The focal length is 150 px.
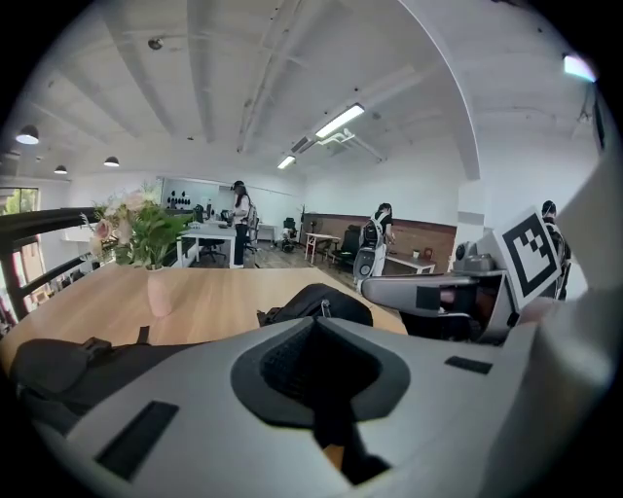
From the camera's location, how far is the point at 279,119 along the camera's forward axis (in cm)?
286.4

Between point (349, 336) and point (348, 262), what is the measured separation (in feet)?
11.549

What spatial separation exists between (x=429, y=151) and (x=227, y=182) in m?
5.983

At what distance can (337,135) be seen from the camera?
2.390 m

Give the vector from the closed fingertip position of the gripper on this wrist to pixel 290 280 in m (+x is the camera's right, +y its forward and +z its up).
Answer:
(-0.104, 0.570, -0.108)

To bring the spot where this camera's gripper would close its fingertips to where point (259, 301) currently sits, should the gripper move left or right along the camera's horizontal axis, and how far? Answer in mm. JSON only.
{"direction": "left", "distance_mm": 181}

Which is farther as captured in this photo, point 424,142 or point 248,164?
point 248,164

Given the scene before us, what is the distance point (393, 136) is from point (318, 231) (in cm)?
336.4

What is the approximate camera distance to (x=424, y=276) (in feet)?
0.354

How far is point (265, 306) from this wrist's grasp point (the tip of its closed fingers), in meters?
0.386

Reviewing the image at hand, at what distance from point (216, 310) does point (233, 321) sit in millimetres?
71

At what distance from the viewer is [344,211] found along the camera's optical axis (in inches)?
155.77

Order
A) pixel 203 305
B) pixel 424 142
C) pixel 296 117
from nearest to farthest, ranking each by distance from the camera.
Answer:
pixel 203 305 → pixel 424 142 → pixel 296 117

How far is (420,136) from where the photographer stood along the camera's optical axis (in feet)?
6.763

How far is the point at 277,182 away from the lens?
17.632 feet

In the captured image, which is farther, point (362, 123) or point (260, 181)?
point (260, 181)

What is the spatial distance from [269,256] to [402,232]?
3261 millimetres

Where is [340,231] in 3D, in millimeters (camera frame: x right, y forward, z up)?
(820, 4045, 438)

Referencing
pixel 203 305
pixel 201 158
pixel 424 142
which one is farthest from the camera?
pixel 201 158

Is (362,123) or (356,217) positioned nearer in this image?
(362,123)

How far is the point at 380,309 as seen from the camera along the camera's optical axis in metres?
0.498

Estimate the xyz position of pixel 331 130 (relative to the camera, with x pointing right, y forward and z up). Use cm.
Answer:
(38.6, 232.3, 218.0)

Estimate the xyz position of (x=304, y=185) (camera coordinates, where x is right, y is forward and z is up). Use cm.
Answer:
(-27.1, 566.1, 248.2)

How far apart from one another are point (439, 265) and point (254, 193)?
5.845 meters

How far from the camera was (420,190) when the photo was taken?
229.8 centimetres

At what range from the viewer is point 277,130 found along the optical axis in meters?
3.351

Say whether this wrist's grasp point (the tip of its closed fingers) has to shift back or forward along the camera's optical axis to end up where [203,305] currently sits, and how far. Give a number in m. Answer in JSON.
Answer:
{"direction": "forward", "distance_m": 0.255}
